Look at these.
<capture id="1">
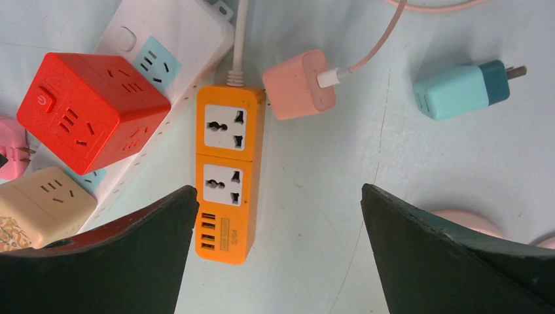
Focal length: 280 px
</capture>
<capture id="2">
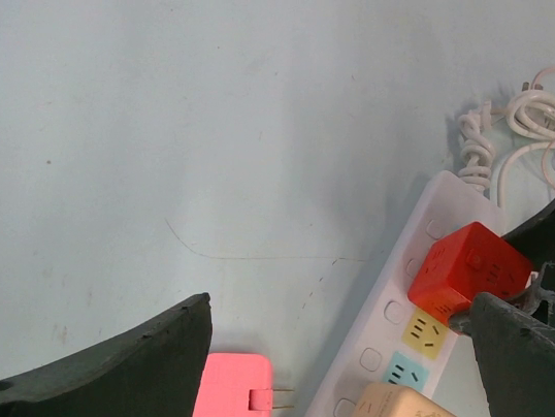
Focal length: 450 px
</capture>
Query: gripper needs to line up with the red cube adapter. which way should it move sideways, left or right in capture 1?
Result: Left
